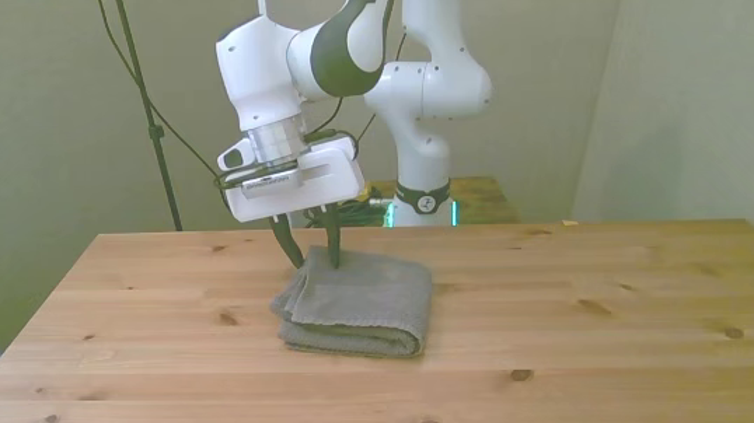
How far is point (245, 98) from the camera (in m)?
0.70
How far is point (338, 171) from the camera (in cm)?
73.8
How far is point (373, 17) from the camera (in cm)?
69.6
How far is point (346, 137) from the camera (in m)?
0.73
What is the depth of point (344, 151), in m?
0.73
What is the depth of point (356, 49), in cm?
67.1
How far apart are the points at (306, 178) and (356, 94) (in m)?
0.13
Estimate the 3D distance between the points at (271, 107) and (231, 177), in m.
0.12
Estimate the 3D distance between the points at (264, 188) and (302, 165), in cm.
6.9
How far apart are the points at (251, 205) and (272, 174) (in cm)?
5.9
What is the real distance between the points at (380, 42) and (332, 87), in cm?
8.3
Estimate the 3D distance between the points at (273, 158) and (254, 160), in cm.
3.0
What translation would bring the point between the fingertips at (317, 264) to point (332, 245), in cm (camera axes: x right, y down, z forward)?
2.4, -2.6, -3.3
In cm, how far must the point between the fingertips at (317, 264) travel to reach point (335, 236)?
6.3
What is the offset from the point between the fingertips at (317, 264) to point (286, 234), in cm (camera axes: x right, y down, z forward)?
-4.5, -4.3, -1.2
